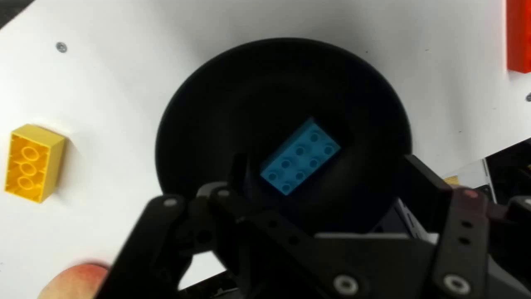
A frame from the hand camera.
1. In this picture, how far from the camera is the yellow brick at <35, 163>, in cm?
25.5 cm
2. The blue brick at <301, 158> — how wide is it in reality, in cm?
3.3 cm
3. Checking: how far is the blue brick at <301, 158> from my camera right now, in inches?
9.1 in
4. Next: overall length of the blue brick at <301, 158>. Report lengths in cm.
6.0 cm
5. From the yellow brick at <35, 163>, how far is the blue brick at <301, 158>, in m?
0.220 m
